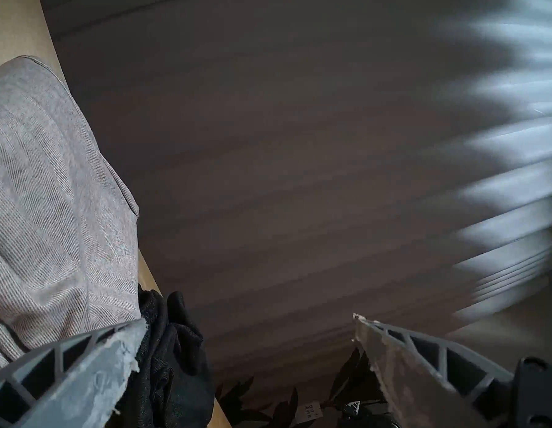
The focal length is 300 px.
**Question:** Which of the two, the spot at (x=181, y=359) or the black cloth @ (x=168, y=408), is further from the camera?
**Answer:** spot at (x=181, y=359)

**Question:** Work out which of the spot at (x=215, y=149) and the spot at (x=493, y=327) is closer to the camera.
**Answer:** spot at (x=215, y=149)

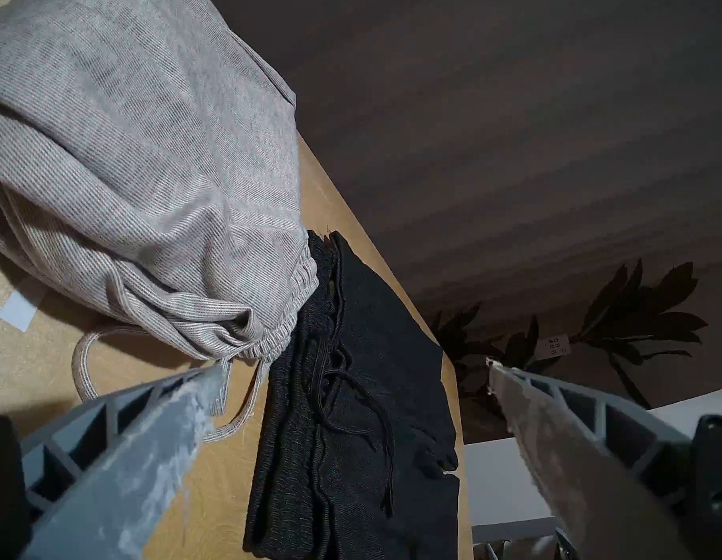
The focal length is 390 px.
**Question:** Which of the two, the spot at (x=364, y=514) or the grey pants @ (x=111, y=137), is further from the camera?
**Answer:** spot at (x=364, y=514)

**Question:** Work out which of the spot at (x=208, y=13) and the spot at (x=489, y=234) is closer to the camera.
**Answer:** spot at (x=208, y=13)

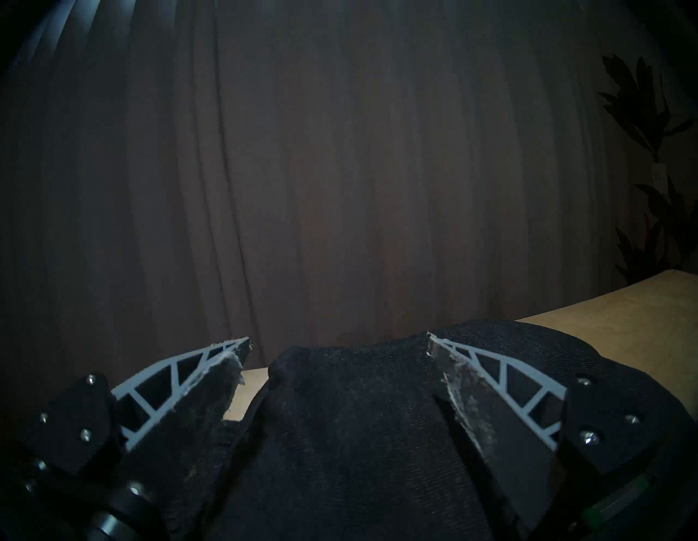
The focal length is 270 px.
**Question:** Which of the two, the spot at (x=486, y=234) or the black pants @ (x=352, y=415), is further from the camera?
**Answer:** spot at (x=486, y=234)

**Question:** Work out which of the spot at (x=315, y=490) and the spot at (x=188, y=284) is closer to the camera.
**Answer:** spot at (x=315, y=490)

